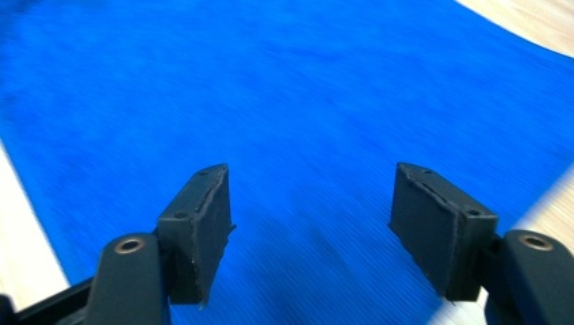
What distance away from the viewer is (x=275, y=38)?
0.649ft

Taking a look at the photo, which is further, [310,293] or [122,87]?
[122,87]

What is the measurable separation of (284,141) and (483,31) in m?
0.180

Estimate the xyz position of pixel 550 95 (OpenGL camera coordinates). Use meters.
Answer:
(0.172, 0.044, -0.191)

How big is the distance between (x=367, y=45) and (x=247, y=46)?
8.1 cm

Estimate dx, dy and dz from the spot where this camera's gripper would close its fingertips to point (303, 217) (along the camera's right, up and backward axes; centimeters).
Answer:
(-0.1, -1.9, -2.7)

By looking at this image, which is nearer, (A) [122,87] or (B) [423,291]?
(B) [423,291]

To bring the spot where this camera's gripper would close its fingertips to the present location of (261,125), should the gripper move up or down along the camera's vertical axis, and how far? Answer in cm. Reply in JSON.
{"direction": "up", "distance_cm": 2.7}

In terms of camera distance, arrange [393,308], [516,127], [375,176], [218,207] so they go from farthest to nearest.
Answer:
[516,127] > [375,176] > [393,308] > [218,207]

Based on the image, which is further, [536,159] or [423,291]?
[536,159]

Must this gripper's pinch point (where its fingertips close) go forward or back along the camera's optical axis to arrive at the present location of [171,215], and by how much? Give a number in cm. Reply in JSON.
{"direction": "back", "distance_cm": 4.4}

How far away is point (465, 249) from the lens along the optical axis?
70mm

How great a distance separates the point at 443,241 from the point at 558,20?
0.885 ft

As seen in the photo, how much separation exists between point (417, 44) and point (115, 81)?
0.197m

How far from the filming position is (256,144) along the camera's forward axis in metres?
0.156

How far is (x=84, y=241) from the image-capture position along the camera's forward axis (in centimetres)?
12.7

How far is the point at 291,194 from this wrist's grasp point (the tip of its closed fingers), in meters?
0.034

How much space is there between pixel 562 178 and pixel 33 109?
291 mm

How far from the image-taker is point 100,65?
0.176 metres

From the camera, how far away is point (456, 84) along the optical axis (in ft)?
0.617

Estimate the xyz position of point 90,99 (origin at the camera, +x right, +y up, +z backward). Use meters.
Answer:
(-0.110, 0.035, -0.163)

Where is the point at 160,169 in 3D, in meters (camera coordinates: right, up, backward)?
(-0.063, -0.004, -0.146)

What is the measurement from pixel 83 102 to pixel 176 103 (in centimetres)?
5.1

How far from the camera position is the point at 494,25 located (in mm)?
222

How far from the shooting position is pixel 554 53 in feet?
0.694

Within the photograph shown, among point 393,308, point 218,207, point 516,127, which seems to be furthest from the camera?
point 516,127

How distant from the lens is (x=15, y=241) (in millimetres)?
125
